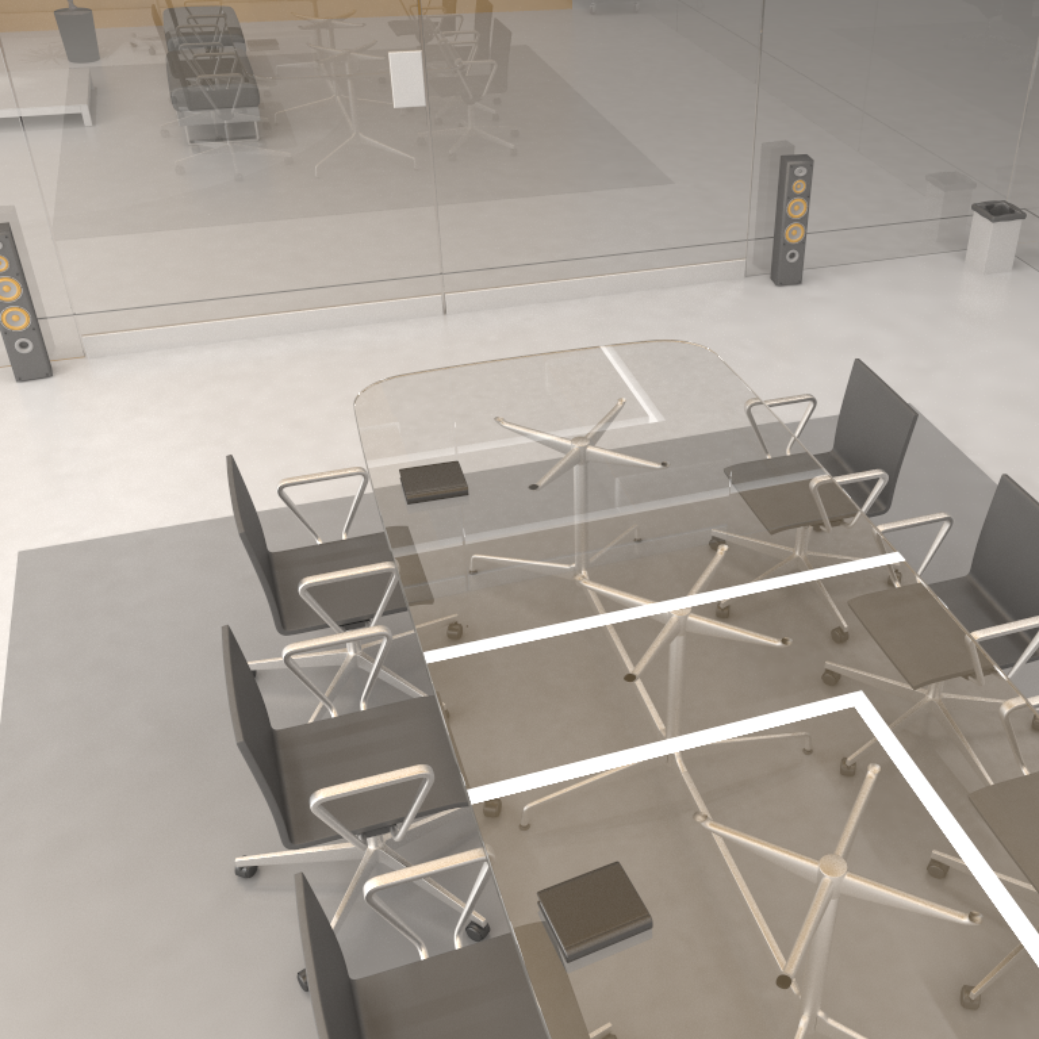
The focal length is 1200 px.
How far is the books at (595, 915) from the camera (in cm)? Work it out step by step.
Opposite edges: (550, 934), (640, 898)
True span ≈ 19.4 cm
Apparent span = √((640 − 550)² + (934 − 898)²) = 97 px
Distance from the camera = focal length × true span ÷ apparent span = 1200 × 19.4 ÷ 97 = 240.0 cm
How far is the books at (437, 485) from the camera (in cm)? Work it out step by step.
Opposite edges: (402, 487), (464, 477)
True span ≈ 19.2 cm
Apparent span = √((464 − 402)² + (487 − 477)²) = 63 px
Distance from the camera = focal length × true span ÷ apparent span = 1200 × 19.2 ÷ 63 = 365.7 cm
